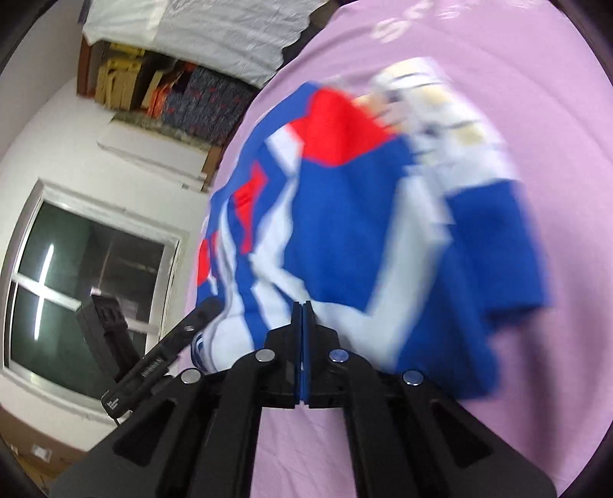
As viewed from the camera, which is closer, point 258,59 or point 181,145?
point 258,59

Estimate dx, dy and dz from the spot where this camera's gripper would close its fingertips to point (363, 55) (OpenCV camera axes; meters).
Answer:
(0.068, -0.261, 0.063)

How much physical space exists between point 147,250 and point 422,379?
4.927 feet

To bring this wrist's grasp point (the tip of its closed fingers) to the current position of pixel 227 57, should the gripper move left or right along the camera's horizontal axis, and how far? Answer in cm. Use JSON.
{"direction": "left", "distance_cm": 35.3}

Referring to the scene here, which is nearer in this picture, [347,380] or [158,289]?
[347,380]

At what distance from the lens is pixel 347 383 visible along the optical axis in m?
0.066

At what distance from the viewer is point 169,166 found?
124.2cm

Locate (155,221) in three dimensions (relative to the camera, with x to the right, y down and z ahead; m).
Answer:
(-0.878, -0.171, 1.178)

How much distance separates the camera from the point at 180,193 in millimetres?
1310

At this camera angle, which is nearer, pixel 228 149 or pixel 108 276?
pixel 228 149

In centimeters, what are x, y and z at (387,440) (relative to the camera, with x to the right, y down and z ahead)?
(2.0, 4.6, 4.0)

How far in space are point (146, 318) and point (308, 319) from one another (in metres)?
1.373

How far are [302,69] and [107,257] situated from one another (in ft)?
4.595

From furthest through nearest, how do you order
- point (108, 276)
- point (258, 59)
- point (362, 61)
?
point (108, 276) → point (258, 59) → point (362, 61)

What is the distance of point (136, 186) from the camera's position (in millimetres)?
1128

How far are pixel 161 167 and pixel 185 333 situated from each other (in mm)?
1445

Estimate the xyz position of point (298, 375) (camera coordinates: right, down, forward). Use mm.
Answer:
(-2, 44, 74)

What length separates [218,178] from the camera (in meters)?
0.644

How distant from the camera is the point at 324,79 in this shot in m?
0.250

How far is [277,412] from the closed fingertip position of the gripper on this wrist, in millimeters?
88

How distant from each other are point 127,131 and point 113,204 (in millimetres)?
538

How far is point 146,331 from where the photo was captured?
41.22 inches

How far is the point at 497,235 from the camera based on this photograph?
0.212 feet

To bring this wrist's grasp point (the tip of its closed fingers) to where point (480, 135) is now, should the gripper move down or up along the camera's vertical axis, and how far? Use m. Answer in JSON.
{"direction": "up", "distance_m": 0.088}

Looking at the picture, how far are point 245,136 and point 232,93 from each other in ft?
2.997

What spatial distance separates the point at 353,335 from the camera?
10.5cm

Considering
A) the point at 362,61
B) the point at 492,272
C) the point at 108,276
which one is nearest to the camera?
the point at 492,272
